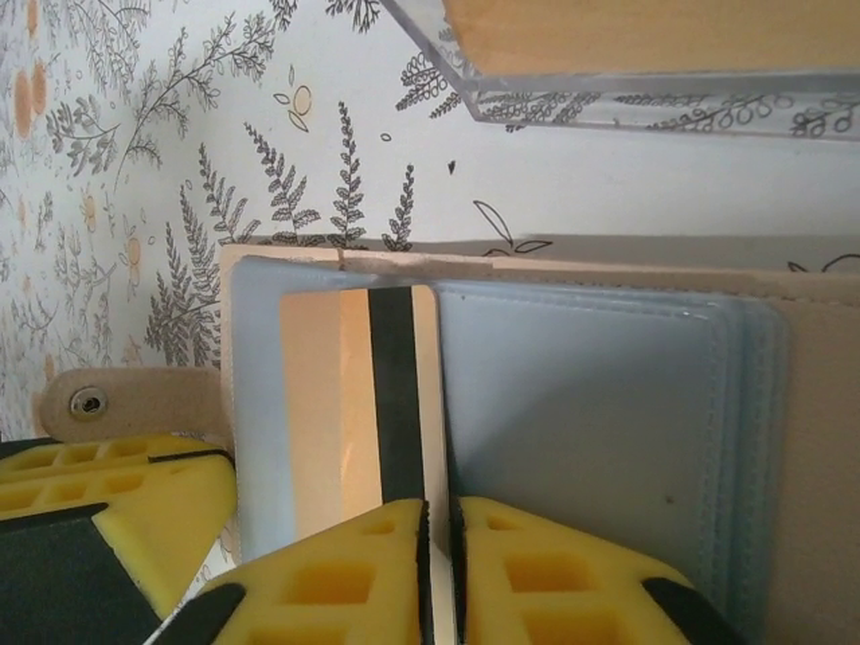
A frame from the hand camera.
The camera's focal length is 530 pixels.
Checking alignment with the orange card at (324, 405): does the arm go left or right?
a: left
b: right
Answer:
a: left
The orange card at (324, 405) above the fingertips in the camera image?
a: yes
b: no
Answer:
a: yes
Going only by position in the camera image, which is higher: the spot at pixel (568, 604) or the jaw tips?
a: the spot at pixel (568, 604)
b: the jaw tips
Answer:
b: the jaw tips
